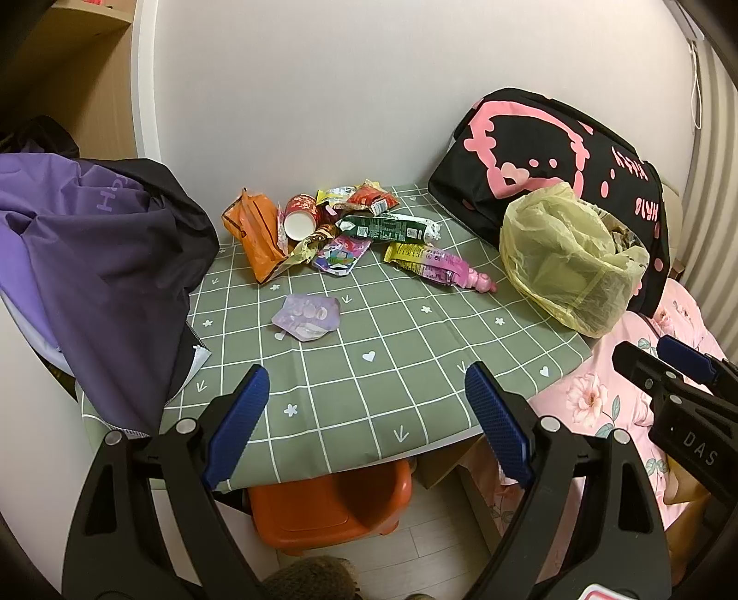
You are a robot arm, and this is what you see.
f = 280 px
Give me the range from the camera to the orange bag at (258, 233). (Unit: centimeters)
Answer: 37.5 centimeters.
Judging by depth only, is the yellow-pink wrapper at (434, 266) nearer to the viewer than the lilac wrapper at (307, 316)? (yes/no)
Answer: No.
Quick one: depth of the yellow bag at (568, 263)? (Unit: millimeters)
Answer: 287 millimeters.
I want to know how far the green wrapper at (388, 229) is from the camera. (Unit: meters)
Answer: 0.434 meters.
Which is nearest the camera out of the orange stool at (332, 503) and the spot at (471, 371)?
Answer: The spot at (471, 371).
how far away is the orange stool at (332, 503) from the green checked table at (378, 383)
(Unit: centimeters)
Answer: 52.6 centimeters.
